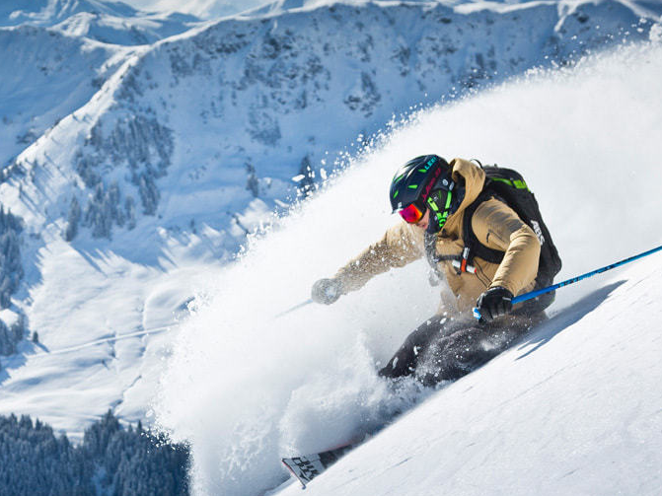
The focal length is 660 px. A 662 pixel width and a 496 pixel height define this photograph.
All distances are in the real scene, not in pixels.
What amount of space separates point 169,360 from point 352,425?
588cm

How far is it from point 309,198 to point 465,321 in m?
12.1

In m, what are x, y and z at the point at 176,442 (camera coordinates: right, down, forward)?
(-2.85, 3.56, 11.65)

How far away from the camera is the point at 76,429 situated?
2943 inches

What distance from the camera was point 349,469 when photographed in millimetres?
6331

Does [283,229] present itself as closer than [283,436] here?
No

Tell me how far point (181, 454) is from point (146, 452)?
15.0 feet

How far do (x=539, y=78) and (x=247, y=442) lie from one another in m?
19.9

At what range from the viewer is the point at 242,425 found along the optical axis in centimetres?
1065

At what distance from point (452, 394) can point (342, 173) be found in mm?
15971

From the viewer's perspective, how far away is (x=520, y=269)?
7806 mm

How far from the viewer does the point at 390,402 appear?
9.13m

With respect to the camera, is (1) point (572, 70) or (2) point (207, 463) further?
(1) point (572, 70)

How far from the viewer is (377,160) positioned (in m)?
22.2

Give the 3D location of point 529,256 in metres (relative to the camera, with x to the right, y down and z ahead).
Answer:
(2.27, 0.11, 7.87)

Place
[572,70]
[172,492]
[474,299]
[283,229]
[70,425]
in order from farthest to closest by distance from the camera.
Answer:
[70,425], [172,492], [572,70], [283,229], [474,299]

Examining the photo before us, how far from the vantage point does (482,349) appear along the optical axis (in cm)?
869

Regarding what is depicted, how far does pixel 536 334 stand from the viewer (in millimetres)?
8187

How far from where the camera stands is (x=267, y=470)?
31.0 feet

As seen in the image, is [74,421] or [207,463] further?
[74,421]

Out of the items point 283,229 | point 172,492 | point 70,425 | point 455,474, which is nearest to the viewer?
point 455,474

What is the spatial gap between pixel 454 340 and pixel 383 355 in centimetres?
270

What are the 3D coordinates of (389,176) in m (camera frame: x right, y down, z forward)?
(1.64, -2.10, 19.59)
